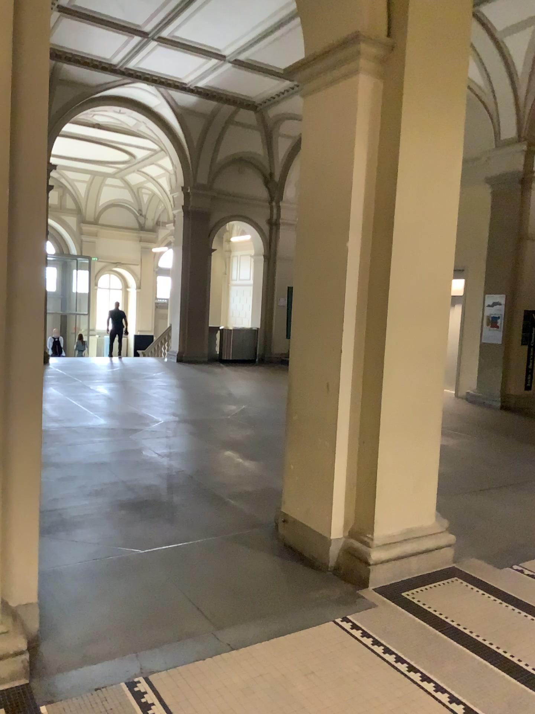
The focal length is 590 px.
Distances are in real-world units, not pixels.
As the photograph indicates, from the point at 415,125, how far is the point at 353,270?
3.04 ft

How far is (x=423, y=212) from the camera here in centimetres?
364

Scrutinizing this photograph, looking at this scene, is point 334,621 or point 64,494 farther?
point 64,494

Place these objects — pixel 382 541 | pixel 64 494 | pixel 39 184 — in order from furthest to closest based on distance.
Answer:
pixel 64 494, pixel 382 541, pixel 39 184

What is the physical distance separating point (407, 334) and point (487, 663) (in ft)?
5.86

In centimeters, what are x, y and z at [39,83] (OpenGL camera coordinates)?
(-96, 111, -249)

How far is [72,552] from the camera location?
378 centimetres

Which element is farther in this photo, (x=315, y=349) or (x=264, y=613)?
(x=315, y=349)

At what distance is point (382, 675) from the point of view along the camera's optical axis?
8.70 feet

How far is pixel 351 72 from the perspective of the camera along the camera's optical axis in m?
3.59

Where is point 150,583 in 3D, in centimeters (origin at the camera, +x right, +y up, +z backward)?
(-67, -136, -344)

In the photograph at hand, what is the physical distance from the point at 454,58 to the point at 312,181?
1116 mm

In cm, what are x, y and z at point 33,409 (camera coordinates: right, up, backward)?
(-107, -28, -271)

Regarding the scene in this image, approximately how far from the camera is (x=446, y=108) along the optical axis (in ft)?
12.0

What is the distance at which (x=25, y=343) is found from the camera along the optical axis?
265cm

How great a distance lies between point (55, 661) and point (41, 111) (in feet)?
7.91

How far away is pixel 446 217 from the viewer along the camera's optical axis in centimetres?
376

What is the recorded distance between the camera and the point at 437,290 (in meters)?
3.72

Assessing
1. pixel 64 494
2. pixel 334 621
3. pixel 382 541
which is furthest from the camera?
pixel 64 494

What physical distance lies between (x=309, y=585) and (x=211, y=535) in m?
0.95

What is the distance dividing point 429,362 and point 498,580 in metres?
1.40

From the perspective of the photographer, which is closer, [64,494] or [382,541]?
[382,541]

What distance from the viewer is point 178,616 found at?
308cm
